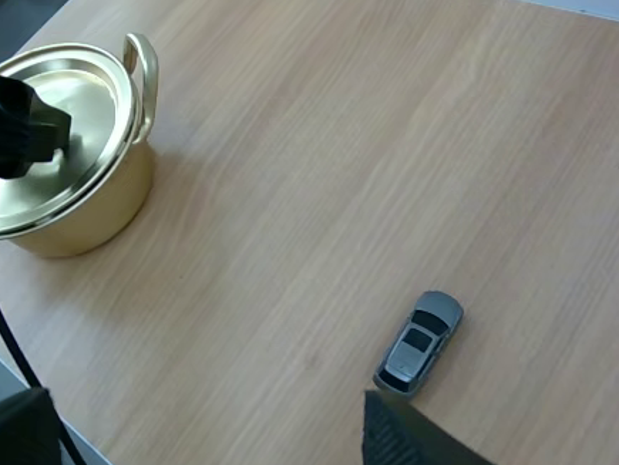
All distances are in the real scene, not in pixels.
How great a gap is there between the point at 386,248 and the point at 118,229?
199mm

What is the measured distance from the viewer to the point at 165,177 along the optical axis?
435mm

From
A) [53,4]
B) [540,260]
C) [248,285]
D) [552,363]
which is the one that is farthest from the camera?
[53,4]

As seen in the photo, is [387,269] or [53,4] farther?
[53,4]

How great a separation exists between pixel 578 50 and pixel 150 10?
1.269 ft

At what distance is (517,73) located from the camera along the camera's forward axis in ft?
1.358

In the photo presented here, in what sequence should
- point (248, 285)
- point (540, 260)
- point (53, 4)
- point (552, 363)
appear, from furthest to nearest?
point (53, 4) > point (248, 285) > point (540, 260) > point (552, 363)

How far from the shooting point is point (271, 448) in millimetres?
313

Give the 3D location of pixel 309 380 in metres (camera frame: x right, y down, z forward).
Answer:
(0.000, 0.090, 0.329)

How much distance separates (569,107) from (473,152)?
0.237ft

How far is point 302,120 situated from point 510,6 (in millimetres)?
186

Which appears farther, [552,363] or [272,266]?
[272,266]

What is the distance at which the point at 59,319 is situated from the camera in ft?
1.272

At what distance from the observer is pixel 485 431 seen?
29.6cm

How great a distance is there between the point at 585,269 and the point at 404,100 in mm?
176

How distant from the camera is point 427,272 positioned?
35.0 centimetres

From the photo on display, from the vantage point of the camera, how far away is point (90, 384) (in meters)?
0.357

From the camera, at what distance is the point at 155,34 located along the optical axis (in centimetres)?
52.7

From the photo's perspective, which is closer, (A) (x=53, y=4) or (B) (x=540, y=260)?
(B) (x=540, y=260)

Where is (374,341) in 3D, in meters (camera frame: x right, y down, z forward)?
(0.039, 0.067, 0.334)

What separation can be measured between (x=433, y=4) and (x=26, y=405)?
45.8 cm

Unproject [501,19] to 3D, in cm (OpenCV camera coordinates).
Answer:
(14.8, -16.5, 44.5)

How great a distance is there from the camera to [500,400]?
303 millimetres
